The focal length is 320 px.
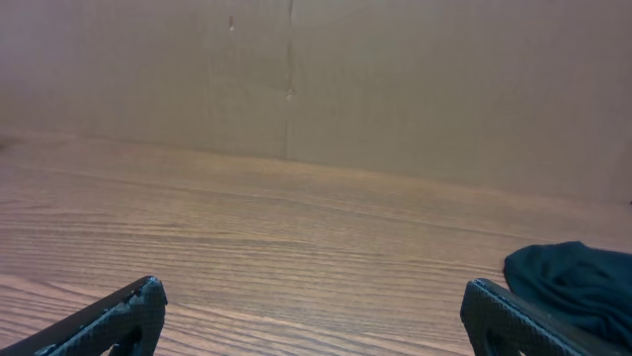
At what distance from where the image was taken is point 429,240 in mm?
440

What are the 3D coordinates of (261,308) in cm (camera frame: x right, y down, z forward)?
(-5.1, 12.9, 31.4)

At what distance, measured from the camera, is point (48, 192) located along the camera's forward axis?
465 millimetres

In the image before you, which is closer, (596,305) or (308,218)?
(596,305)

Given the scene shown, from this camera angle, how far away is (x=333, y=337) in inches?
11.46

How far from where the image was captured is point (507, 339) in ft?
0.248

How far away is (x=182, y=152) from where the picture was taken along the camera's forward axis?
0.630 metres

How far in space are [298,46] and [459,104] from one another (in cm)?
29.7

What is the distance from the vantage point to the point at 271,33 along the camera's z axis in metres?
0.538

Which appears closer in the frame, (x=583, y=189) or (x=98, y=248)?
(x=98, y=248)

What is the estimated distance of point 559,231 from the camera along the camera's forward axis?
0.490 m

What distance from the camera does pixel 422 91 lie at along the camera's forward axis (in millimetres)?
556

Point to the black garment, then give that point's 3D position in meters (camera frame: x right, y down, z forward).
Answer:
(573, 272), at (0.299, 0.110, 0.364)

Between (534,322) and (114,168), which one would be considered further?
(114,168)

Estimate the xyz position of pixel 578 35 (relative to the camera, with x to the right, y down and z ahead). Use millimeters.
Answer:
(411, -219, 492)

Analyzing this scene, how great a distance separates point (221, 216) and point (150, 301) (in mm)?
371

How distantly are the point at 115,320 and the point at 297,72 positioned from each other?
53.7cm

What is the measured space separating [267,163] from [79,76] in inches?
15.66
